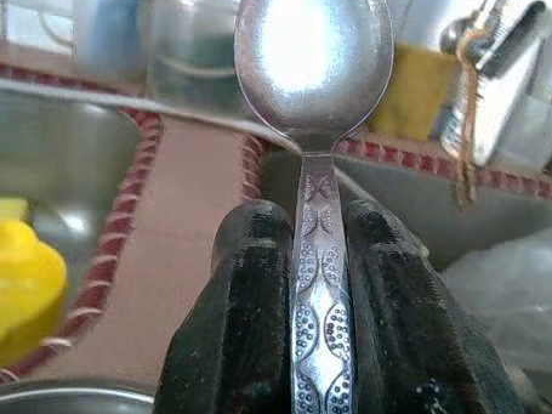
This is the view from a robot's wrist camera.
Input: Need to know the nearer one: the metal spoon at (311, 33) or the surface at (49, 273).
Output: Closer: the metal spoon at (311, 33)
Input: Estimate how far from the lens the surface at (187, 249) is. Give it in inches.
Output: I'd say 10.2 inches.
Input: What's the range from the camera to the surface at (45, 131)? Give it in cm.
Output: About 41.5 centimetres.
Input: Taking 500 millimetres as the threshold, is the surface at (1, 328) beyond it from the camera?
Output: no
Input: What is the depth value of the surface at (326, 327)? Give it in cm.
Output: I'd estimate 7.2 centimetres.
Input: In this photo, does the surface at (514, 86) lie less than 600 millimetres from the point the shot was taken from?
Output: yes
